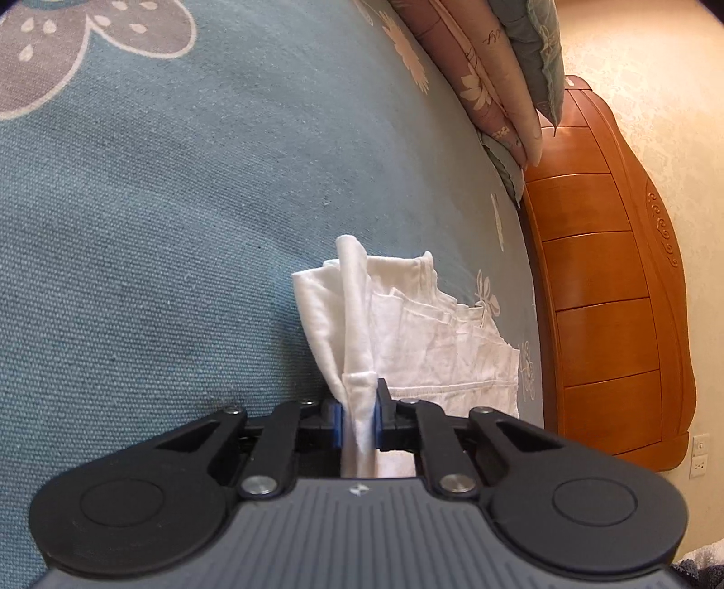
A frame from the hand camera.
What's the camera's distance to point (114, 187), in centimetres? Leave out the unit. 8.0
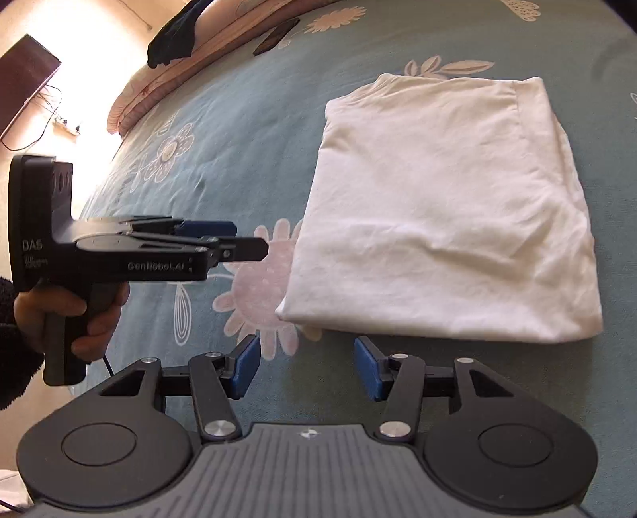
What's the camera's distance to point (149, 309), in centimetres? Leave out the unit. 36.1
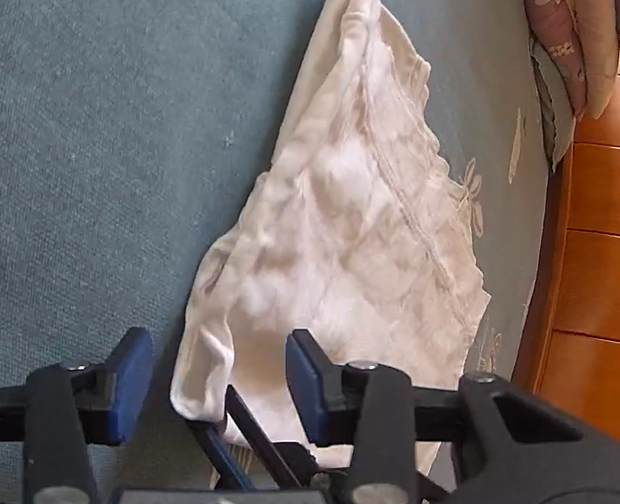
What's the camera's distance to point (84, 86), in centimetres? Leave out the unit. 13.3
